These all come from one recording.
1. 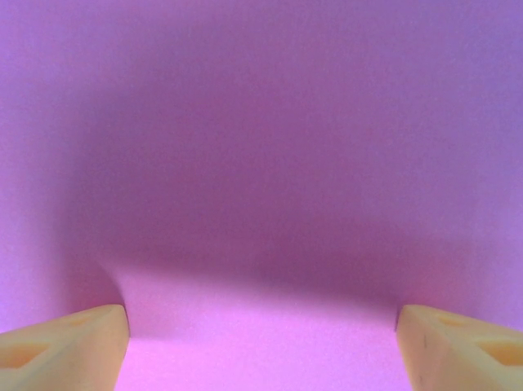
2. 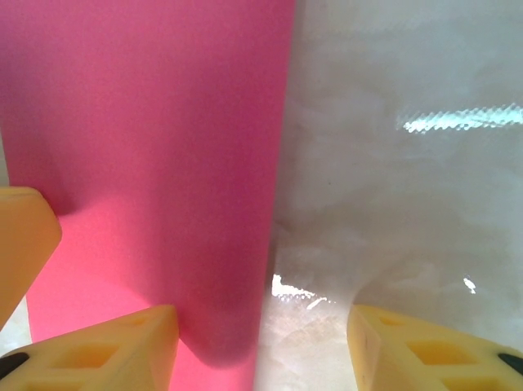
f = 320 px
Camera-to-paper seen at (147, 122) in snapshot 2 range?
About 8.3cm from the camera.

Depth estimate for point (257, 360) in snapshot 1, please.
Somewhere near 9.5cm.

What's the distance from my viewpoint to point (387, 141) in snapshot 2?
Maybe 7.6cm.

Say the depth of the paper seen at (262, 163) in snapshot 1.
Estimated at 7.7cm.

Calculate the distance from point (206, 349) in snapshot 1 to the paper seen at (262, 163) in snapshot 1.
Just about 5.7cm.

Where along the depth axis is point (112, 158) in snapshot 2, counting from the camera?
Point (112, 158) in snapshot 2 sits about 8.8cm away.

